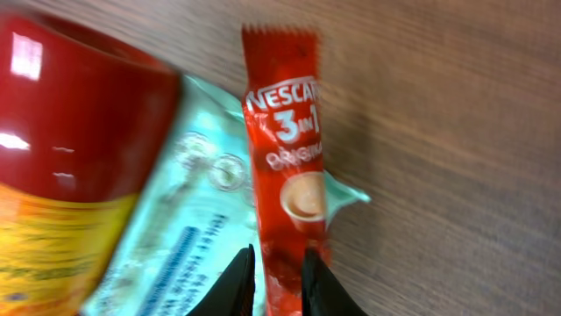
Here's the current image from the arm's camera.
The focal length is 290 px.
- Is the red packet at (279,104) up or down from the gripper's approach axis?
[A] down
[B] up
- [B]
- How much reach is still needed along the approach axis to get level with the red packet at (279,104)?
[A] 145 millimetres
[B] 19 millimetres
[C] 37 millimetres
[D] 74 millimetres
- [B]
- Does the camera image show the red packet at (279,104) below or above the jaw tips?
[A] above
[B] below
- [A]
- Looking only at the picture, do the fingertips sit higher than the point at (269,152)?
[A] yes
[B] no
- [B]
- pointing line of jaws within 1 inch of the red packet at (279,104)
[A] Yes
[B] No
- [B]
